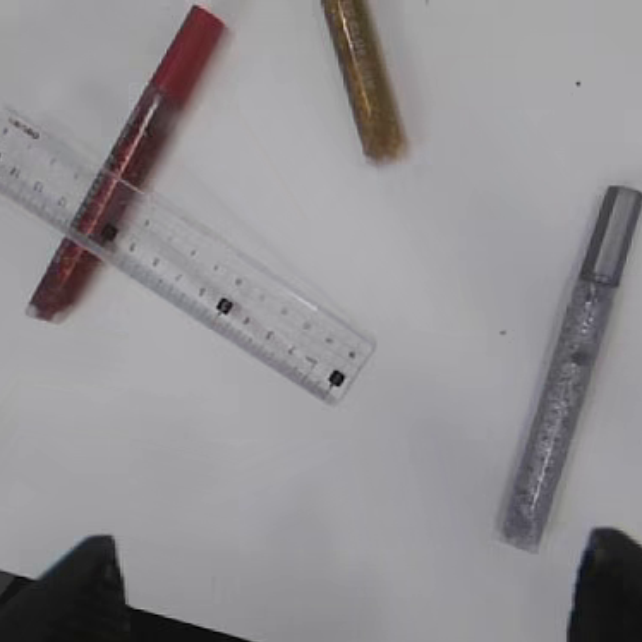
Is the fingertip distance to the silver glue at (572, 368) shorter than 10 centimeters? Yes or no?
no
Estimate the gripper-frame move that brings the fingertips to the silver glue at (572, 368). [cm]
8.1 to the right, 4.3 down, 16.2 forward
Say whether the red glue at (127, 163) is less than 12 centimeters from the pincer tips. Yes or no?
no
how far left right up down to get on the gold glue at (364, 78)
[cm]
1.1 to the right, 4.7 up
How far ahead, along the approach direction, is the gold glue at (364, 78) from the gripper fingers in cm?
20.6
